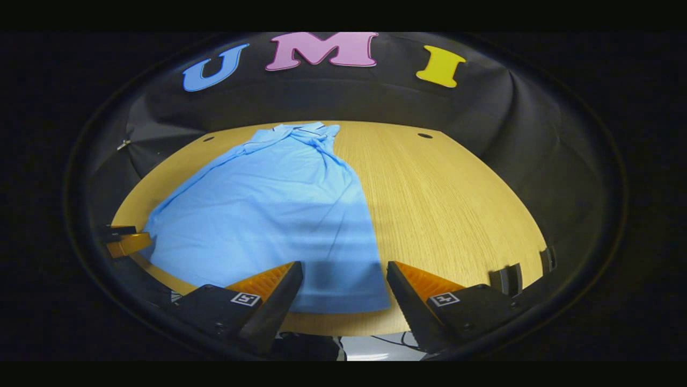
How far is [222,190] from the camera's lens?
25.8 centimetres

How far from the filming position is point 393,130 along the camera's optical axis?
52.2 cm

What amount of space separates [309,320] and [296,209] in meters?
0.17

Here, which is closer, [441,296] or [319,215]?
[441,296]

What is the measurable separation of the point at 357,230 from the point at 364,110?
0.60 m

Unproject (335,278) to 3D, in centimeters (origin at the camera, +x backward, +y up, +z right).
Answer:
(-15.8, -8.7, -0.9)

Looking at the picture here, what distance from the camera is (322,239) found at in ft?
0.63

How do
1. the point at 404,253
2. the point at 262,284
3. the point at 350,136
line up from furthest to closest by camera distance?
the point at 350,136, the point at 404,253, the point at 262,284

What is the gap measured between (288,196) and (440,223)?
241 mm

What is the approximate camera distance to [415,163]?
1.110ft

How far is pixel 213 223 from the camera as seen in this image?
196 millimetres

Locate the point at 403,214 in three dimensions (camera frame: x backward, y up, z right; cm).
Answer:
(-22.3, -1.3, 8.6)

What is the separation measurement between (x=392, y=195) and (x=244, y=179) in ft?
0.94

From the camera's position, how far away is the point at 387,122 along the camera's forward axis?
59.5 centimetres

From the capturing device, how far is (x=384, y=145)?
406 millimetres

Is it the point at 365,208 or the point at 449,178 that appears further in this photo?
the point at 449,178

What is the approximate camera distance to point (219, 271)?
14.3cm

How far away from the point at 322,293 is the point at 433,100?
30.51 inches

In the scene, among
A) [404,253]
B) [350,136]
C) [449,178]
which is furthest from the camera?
[350,136]

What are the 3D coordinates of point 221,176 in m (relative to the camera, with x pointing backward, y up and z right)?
(-0.295, 0.081, -0.292)

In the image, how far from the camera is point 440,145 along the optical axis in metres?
0.45

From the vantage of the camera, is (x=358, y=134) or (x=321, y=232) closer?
(x=321, y=232)

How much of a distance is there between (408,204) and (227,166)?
1.417 ft
